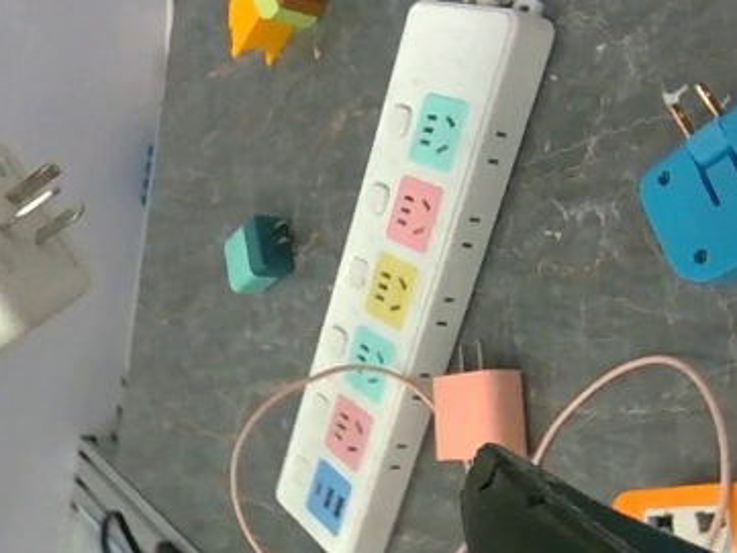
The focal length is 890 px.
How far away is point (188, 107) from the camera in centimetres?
73.9

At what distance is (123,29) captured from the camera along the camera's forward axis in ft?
2.723

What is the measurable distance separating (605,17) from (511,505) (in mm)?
343

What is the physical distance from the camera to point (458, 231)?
0.449m

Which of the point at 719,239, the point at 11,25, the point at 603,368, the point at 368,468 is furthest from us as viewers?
the point at 11,25

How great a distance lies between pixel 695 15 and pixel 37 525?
75.8 cm

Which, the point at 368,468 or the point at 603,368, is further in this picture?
the point at 368,468

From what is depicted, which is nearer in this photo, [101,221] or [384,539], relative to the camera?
[384,539]

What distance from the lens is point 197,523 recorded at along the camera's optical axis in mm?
679

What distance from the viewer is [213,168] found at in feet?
2.287

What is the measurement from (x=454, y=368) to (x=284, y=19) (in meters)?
0.269

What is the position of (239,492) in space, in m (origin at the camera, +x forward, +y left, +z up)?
(0.631, 0.095, -0.159)

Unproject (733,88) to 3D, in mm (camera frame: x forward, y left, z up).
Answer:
(378, -138, 71)

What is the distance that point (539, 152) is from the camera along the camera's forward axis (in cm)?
44.9

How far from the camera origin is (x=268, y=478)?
1.983 feet

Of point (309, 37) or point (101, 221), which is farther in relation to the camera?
point (101, 221)

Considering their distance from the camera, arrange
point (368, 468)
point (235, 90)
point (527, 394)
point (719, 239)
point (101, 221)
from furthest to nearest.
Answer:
point (101, 221) > point (235, 90) > point (368, 468) > point (527, 394) > point (719, 239)

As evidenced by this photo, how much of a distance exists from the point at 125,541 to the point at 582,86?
56.1 centimetres

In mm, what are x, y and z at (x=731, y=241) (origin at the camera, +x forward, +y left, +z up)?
(353, -130, 11)

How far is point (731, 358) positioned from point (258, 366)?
0.340m

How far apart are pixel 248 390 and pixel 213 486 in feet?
0.293

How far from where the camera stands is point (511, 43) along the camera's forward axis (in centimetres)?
43.0

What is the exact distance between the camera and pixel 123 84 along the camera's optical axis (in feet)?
2.753
